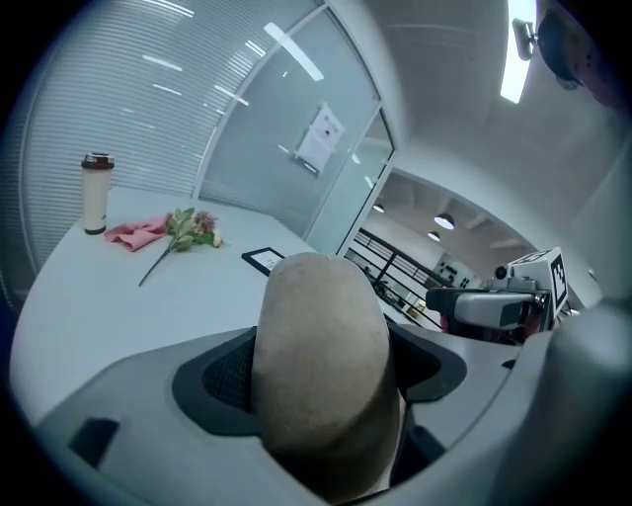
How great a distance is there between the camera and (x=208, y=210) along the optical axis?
2.030ft

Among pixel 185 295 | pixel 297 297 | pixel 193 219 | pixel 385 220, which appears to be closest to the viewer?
pixel 297 297

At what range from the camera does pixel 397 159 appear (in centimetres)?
197.4

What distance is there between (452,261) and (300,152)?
689.7 cm

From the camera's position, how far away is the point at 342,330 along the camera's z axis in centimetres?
6.6

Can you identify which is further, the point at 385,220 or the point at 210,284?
the point at 385,220

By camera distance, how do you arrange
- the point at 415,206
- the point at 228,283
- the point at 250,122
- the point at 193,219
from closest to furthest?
1. the point at 228,283
2. the point at 193,219
3. the point at 250,122
4. the point at 415,206

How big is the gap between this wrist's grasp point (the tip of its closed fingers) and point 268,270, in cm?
35.9

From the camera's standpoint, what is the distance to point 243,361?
61mm

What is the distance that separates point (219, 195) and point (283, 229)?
0.452m

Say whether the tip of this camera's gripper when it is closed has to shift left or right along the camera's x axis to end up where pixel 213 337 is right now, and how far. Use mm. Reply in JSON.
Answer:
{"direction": "left", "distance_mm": 61}

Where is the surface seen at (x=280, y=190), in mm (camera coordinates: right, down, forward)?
(-300, -476, 1060)

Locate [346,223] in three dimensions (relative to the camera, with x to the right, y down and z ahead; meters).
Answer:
(0.374, -0.430, 2.154)

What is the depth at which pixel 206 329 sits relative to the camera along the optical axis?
7.81 inches

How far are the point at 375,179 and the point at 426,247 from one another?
4283 mm

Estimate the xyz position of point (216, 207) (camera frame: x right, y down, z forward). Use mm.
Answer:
(-570, -253, 704)

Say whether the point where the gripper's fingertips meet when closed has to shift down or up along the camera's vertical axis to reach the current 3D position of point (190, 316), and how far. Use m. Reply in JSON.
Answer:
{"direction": "down", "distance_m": 0.057}

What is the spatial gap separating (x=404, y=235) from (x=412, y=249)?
1.999 feet

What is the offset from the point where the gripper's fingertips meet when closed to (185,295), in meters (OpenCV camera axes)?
(-0.270, 0.028, 0.115)

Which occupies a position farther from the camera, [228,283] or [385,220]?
[385,220]

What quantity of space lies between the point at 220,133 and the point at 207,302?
84.2cm

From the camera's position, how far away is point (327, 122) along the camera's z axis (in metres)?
0.941

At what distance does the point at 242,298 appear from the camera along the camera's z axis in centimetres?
30.2

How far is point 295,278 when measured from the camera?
0.089 meters

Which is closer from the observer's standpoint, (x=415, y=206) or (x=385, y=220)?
(x=415, y=206)

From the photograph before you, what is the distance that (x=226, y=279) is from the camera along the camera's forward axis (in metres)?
0.328

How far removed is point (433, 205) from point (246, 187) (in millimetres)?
5068
